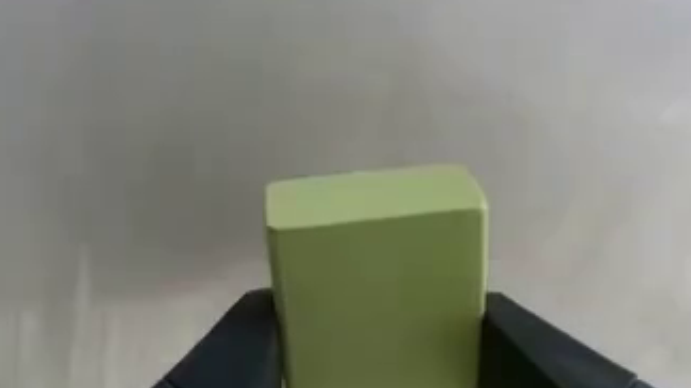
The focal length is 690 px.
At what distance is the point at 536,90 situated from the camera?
4.81 inches

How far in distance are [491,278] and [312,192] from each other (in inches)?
2.03

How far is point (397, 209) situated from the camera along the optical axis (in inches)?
3.40

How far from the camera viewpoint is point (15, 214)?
0.111 meters

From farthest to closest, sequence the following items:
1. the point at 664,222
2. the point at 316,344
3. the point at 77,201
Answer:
the point at 664,222 > the point at 77,201 > the point at 316,344

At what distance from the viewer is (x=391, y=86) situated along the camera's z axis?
0.385 feet

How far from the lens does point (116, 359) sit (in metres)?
0.115

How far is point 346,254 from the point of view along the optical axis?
0.086 metres

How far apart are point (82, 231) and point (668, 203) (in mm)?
106

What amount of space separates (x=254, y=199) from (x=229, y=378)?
0.154 ft

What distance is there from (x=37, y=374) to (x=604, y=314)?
104 mm

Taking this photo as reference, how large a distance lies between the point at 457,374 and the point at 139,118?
2.48 inches

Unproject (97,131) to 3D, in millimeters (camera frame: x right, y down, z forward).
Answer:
(-40, -10, 110)

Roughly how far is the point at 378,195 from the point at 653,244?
7.1 centimetres

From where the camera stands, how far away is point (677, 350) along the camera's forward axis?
0.464 ft

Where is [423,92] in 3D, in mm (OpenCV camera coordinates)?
(13, -17, 119)

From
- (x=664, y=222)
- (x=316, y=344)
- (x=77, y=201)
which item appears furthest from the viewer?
(x=664, y=222)

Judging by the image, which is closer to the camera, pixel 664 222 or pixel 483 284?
pixel 483 284

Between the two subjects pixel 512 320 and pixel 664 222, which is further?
pixel 664 222

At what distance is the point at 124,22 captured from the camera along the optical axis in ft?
0.352

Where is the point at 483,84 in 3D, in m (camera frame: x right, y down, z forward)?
(0.023, -0.019, 0.120)

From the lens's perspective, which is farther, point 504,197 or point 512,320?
point 504,197

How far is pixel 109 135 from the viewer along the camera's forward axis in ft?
0.364
